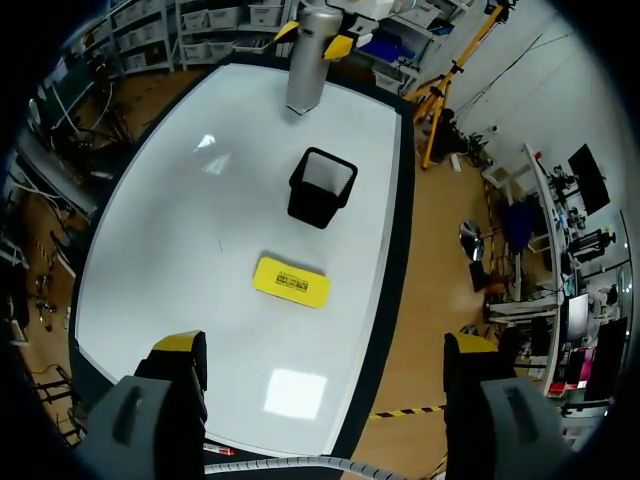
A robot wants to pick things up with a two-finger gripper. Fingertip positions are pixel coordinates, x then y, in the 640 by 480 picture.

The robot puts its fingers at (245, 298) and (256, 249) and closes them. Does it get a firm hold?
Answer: No

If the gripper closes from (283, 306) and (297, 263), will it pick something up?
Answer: Yes

